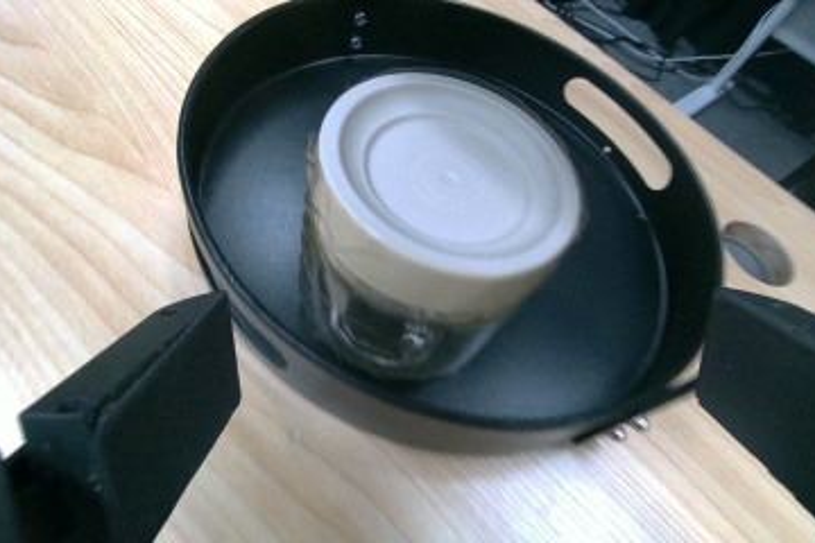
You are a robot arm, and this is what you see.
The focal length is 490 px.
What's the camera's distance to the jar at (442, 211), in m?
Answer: ~0.139 m
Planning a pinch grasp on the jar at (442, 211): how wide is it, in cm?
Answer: ~10.3 cm
